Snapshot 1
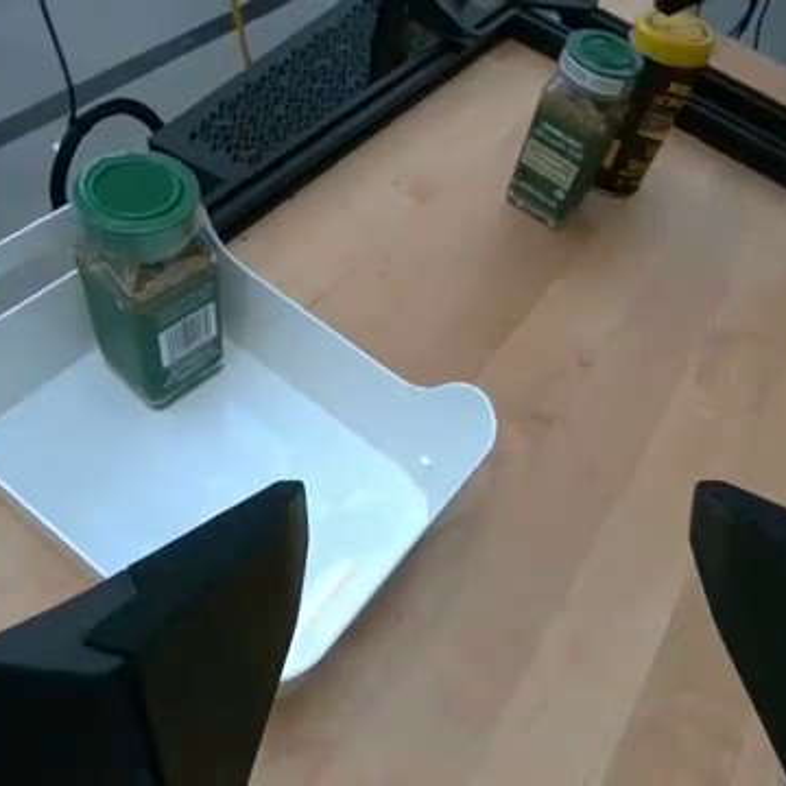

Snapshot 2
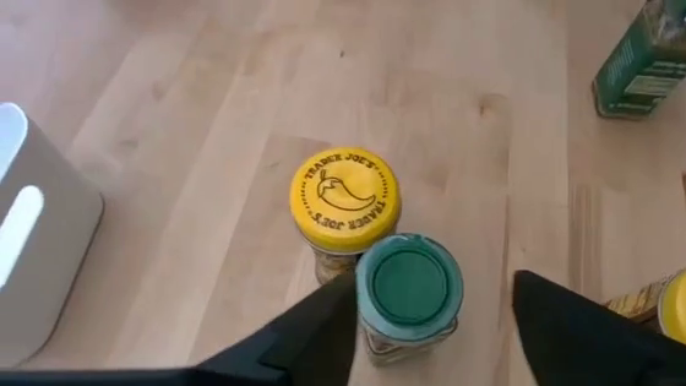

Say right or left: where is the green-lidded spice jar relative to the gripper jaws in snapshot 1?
Right.
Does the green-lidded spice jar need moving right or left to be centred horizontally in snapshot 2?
Left.
